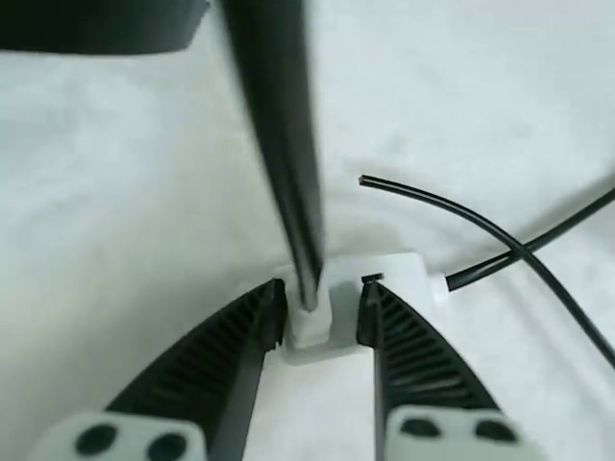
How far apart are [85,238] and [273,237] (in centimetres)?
6.6

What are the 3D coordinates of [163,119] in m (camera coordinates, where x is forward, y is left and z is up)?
(0.160, 0.051, 0.038)

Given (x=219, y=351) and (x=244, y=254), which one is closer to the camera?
(x=219, y=351)

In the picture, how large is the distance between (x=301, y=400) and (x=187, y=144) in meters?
0.10

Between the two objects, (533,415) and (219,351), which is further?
(533,415)

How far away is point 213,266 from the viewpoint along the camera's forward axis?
154 mm

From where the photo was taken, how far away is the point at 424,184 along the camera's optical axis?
6.28 inches

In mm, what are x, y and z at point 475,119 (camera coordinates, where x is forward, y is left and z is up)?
(165, -65, 39)

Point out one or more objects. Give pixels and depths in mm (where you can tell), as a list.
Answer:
- table [116, 241]: 154 mm
- springy black wire [280, 144]

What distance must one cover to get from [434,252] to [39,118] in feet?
0.49

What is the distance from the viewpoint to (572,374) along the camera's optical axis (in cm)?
15.3

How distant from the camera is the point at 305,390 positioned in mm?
147

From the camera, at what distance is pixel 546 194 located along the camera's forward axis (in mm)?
160

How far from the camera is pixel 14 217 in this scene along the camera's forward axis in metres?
0.15

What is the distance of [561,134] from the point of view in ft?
0.54

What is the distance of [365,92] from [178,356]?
0.386 ft

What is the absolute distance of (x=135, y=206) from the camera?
0.16 meters
